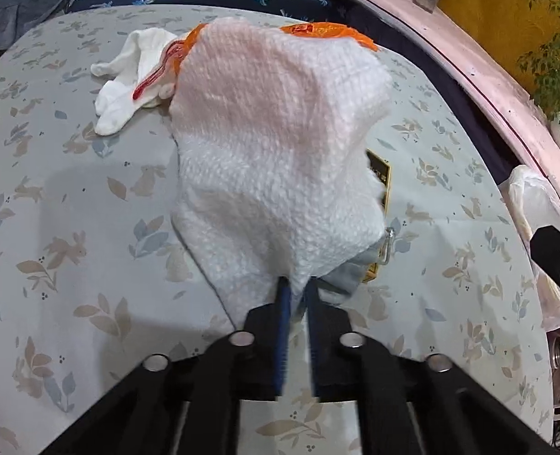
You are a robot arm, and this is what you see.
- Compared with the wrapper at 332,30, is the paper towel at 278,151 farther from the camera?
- no
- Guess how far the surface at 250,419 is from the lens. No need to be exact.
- approx. 11 cm
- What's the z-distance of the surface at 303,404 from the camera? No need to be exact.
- approx. 12 cm
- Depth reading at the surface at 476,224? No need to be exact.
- approx. 22 cm
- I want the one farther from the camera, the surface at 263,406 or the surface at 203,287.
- the surface at 203,287
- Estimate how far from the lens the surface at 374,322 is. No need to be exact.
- approx. 16 cm
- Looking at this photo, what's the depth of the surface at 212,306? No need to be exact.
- approx. 14 cm
